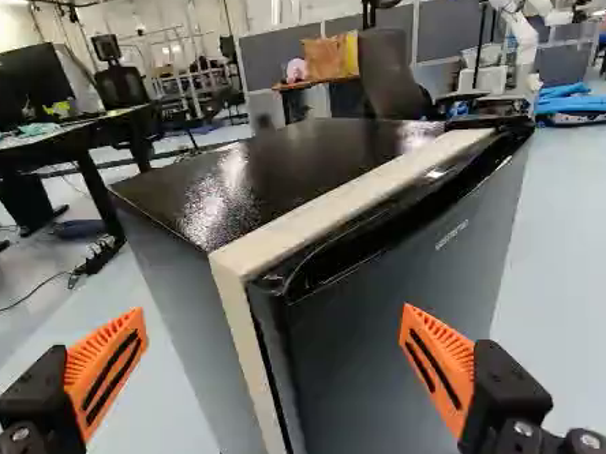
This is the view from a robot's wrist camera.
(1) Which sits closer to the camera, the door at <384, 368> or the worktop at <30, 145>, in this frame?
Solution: the door
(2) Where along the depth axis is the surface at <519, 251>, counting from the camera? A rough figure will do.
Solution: 157cm
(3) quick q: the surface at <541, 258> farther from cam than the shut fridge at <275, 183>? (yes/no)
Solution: yes
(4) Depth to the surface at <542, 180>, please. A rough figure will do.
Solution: 222cm
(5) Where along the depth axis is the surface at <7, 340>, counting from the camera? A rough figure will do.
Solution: 134cm
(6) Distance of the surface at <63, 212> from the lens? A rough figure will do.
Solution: 289cm
